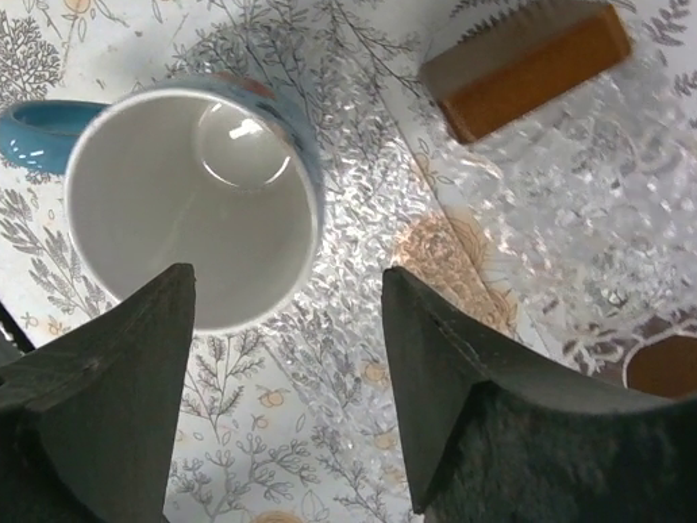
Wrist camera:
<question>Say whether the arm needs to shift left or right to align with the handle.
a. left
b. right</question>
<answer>a. left</answer>
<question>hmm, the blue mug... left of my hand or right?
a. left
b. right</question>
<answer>a. left</answer>
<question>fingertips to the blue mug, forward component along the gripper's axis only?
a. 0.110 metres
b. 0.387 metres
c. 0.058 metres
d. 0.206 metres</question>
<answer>a. 0.110 metres</answer>
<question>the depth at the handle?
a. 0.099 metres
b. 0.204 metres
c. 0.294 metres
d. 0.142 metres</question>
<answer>b. 0.204 metres</answer>
